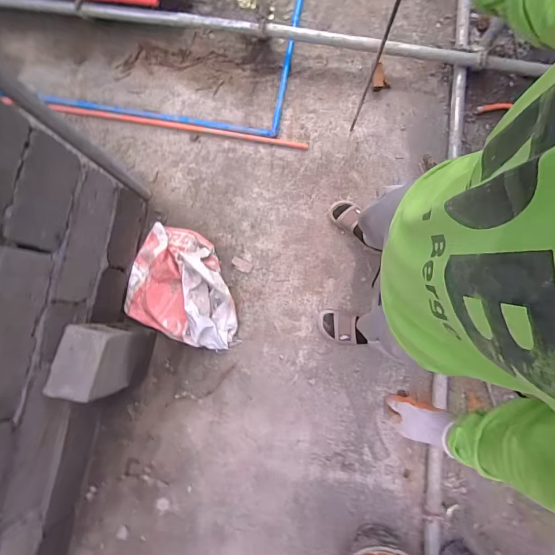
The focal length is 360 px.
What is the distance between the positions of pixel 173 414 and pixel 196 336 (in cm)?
32.2

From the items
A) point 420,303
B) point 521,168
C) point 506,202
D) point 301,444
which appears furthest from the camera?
point 301,444

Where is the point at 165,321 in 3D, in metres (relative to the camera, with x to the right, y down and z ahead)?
(-0.406, 0.153, 1.348)

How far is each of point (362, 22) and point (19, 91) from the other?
135.4 cm

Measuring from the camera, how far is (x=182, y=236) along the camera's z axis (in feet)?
4.61

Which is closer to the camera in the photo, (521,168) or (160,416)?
(521,168)

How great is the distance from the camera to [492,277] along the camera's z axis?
27.3cm

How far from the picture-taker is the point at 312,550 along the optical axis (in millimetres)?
1286

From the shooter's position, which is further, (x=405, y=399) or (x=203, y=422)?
(x=203, y=422)

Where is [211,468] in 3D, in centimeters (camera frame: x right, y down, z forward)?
(-22.6, 66.1, 133.0)

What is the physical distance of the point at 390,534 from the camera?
125.2 cm

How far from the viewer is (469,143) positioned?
137.1 centimetres

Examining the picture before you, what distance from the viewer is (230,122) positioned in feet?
4.75

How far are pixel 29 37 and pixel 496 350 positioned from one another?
1.98 m

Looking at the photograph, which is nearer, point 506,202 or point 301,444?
point 506,202

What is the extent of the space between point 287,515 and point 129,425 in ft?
2.08

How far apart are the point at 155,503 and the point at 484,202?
1.43 meters

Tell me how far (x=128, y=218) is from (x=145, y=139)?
0.38 meters

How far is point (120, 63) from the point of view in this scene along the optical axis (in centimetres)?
146.7

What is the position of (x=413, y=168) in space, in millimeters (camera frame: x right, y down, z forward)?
(547, -441, 1391)

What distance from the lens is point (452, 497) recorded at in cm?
126.5

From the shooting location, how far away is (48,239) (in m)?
0.93

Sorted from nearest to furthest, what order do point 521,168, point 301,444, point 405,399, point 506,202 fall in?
point 521,168 < point 506,202 < point 405,399 < point 301,444
